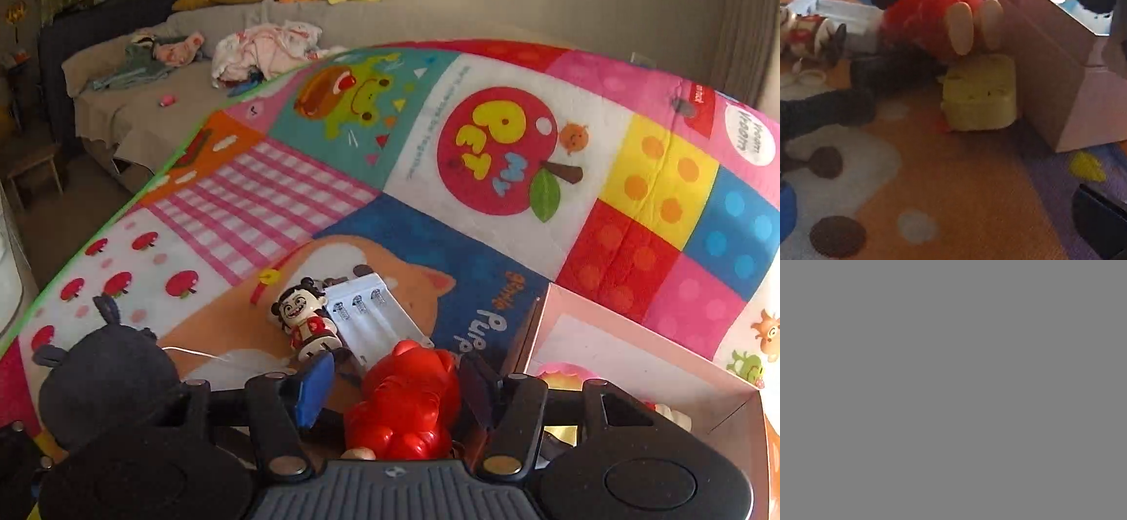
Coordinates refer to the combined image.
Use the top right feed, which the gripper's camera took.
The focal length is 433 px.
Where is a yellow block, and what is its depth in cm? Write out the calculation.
Position in the image: (979, 93)
Edge pixels: (941, 94), (1016, 90)
Size in the image = sqrt((1016 - 941)**2 + (94 - 90)**2) = 75 px
Actual size ~ 3.8 cm
Depth = focal length * actual size / size in the image = 433 * 3.8 / 75 = 21.9 cm
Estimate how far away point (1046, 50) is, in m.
0.218
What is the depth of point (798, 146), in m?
0.206
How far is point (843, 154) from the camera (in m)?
0.206
